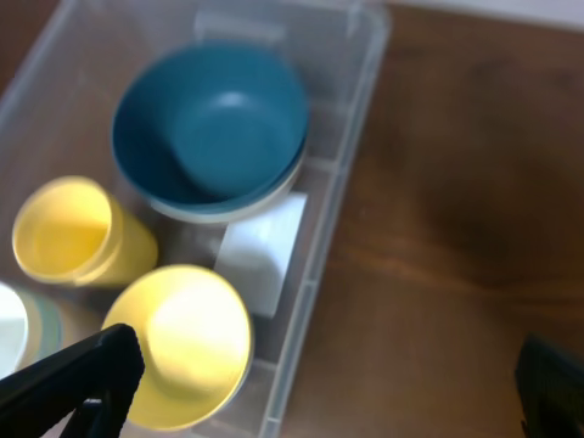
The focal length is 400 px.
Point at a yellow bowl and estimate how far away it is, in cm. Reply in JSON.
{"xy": [181, 305], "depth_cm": 34.6}
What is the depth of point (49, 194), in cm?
30.2
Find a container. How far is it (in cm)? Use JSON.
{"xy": [105, 37], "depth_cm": 35.5}
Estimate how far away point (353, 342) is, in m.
0.36
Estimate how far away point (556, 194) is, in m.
0.40
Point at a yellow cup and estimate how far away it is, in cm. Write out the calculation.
Location: (84, 243)
Opposite edges: (85, 178), (85, 284)
Size in the image = 284 − 178 = 106 px
Physical size ≈ 8.1 cm
Depth = focal length × physical size ÷ size in the image = 400 × 8.1 ÷ 106 = 30.6 cm
